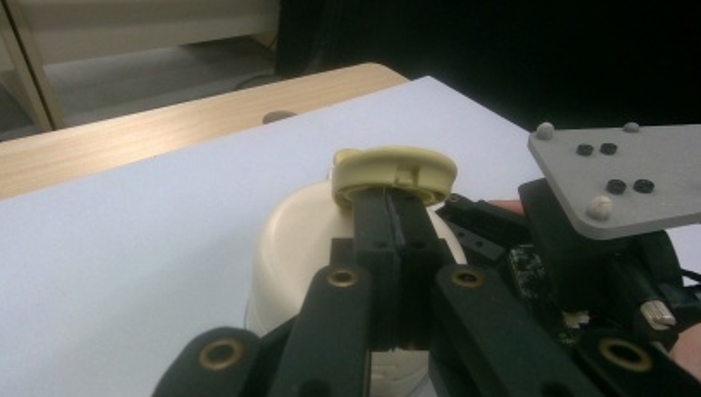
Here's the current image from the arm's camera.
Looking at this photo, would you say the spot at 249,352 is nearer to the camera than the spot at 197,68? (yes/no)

Yes

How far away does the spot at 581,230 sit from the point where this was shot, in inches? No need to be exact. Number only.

4

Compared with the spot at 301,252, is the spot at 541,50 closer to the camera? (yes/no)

No

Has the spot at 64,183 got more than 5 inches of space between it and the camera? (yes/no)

Yes

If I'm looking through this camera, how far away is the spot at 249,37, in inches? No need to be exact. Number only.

82

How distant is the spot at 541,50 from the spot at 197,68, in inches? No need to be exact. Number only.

63

